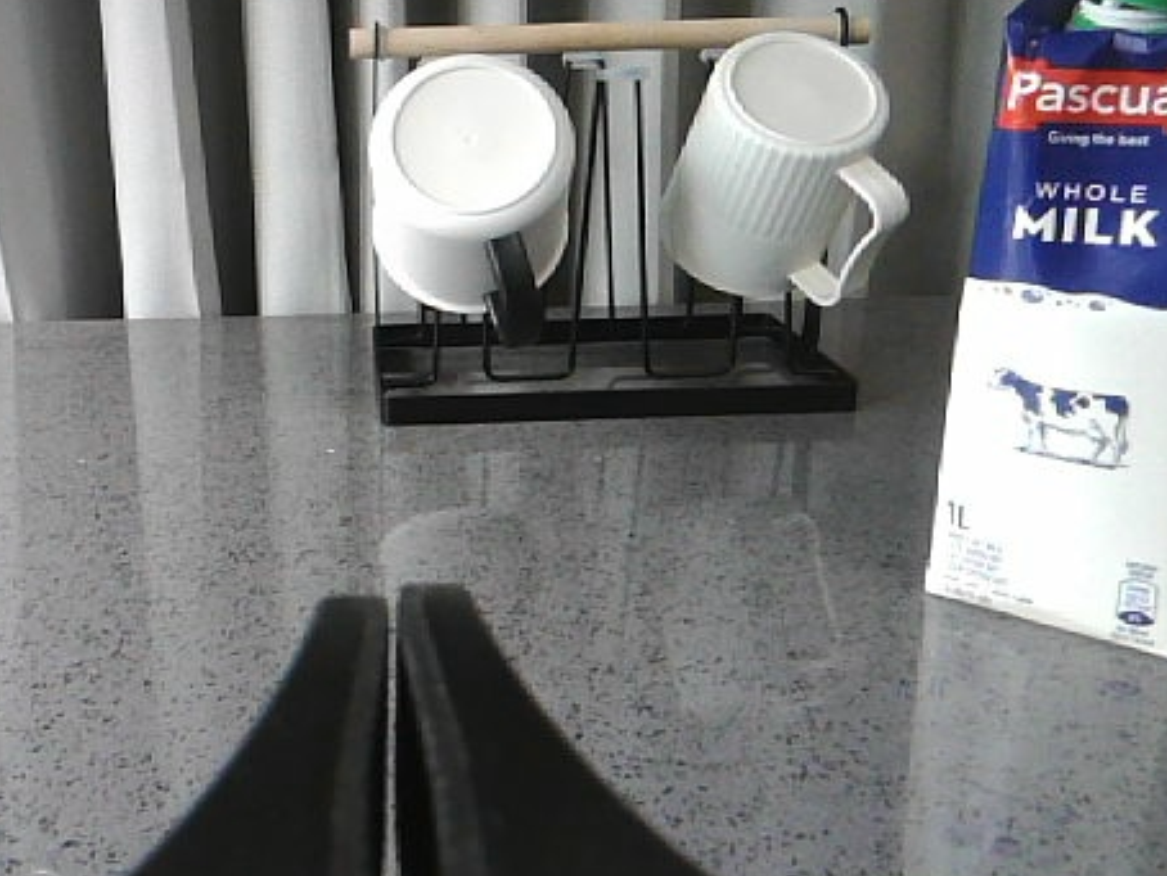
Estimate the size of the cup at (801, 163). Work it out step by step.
True span ~ 11.7 cm
Opposite edges: (749, 296), (845, 52)
Span in the image = sqrt((845 - 749)**2 + (296 - 52)**2) = 262 px
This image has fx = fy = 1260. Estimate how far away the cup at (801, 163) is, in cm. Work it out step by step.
Depth = focal length * true span / span in the image = 1260 * 11.7 / 262 = 56.3 cm
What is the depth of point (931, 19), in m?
0.793
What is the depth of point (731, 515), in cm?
48.7
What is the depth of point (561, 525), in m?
0.483
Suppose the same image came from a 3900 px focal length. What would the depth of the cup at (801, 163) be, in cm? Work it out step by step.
Depth = focal length * true span / span in the image = 3900 * 11.7 / 262 = 174.2 cm
